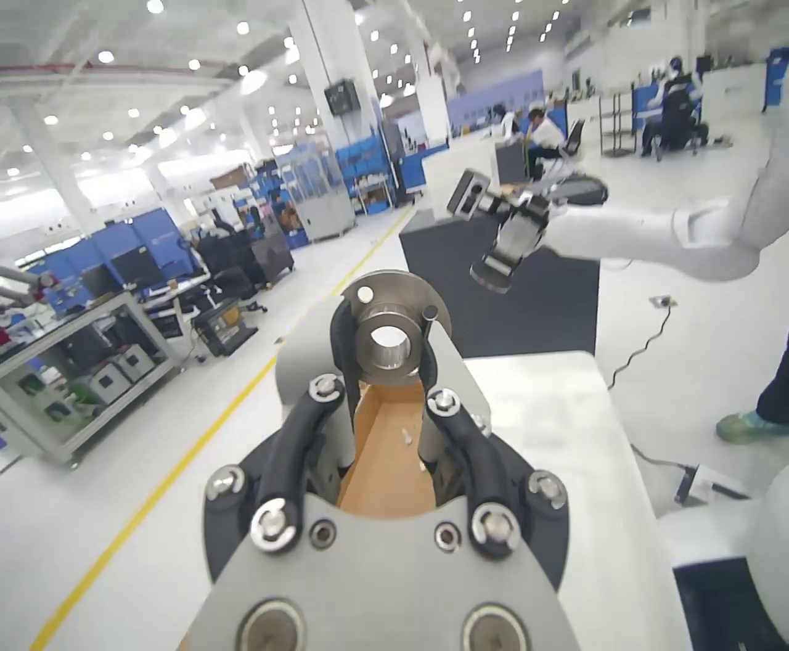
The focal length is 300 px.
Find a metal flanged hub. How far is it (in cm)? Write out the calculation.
Position in the image: (392, 299)
Endpoints: (388, 270), (410, 373)
Span in pixels = √((410 − 388)² + (373 − 270)²) = 105 px
True span ≈ 4.6 cm
Distance = focal length × true span / span in pixels = 300 × 4.6 / 105 = 13.1 cm
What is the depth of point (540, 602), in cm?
5.0
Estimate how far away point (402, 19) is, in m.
5.339
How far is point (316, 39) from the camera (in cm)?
461.4
